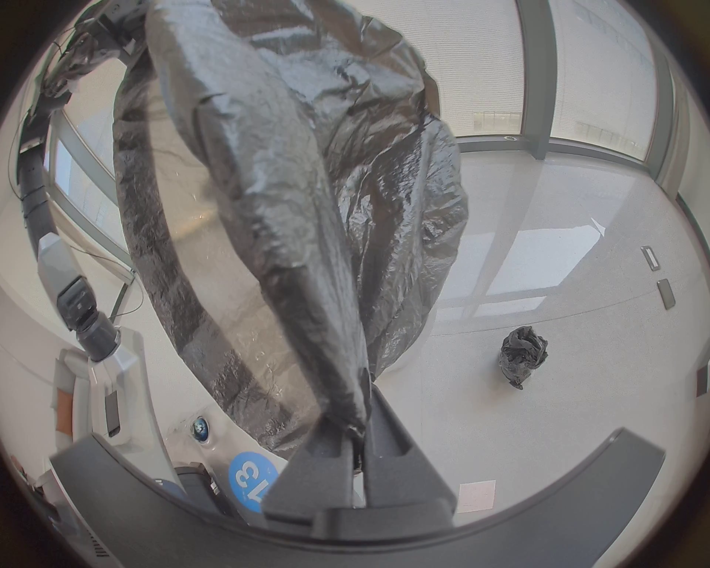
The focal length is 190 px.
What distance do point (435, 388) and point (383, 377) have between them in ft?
0.42

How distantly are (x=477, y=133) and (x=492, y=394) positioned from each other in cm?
117.8

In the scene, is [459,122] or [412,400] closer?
[412,400]

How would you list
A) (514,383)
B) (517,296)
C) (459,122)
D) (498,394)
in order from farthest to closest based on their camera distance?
(459,122) → (517,296) → (498,394) → (514,383)

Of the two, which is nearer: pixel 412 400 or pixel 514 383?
pixel 514 383

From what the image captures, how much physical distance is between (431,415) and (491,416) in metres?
0.14

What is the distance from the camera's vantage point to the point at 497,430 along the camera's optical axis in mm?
290

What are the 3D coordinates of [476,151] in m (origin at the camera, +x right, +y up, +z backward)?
(0.636, 0.687, -0.763)

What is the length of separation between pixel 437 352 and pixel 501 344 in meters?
0.17

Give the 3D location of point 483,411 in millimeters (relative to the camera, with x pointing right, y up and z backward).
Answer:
(287, -286, -325)

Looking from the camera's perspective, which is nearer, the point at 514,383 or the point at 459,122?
the point at 514,383

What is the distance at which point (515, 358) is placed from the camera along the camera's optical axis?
27.4cm

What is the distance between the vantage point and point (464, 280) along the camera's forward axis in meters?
0.50

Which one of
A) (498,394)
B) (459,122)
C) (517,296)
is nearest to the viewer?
(498,394)

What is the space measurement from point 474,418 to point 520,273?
16.13 inches

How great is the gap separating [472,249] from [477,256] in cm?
2.9

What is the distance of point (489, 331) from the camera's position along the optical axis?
408mm

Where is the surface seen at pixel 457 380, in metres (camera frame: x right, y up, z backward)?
(0.238, -0.224, -0.381)

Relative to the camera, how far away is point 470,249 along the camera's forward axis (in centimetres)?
53.6

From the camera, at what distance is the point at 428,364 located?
42.3 cm

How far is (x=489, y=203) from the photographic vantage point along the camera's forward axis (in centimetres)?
59.5

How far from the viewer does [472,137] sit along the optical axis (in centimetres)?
74.9

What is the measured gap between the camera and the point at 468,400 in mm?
350
